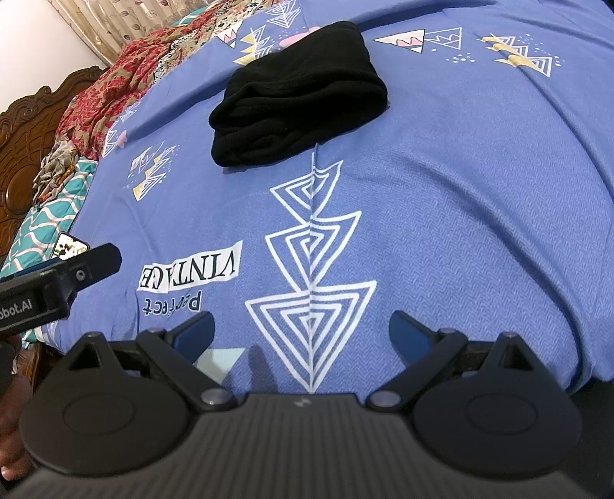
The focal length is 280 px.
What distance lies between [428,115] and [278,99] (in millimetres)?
144

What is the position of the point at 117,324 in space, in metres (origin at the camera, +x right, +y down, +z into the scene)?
(-0.218, 0.094, 0.284)

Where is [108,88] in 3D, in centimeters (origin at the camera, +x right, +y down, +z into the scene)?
(-69.7, -57.9, 75.0)

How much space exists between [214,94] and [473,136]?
0.544 meters

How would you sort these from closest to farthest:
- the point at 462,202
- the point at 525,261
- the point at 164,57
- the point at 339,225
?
the point at 525,261, the point at 462,202, the point at 339,225, the point at 164,57

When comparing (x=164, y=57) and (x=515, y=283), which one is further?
(x=164, y=57)

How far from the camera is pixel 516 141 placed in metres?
0.165

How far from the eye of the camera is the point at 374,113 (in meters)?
0.249

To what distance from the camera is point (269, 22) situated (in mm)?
469

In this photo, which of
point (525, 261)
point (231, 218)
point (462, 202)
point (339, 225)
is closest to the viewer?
point (525, 261)

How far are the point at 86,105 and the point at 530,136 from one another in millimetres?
1266

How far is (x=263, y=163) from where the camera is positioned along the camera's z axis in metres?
0.308

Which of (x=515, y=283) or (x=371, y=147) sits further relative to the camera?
(x=371, y=147)

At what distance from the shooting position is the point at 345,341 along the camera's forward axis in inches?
6.51

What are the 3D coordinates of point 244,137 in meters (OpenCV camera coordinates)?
(-0.058, -0.118, 0.288)

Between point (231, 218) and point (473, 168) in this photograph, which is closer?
point (473, 168)

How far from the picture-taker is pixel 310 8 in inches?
16.80

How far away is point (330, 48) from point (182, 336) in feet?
0.993

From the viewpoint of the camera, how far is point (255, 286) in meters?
0.222

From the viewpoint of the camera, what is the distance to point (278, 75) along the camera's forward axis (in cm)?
28.1

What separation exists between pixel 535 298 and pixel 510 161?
0.103 metres

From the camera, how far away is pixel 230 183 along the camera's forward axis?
1.066 ft

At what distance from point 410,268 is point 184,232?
25.3 centimetres
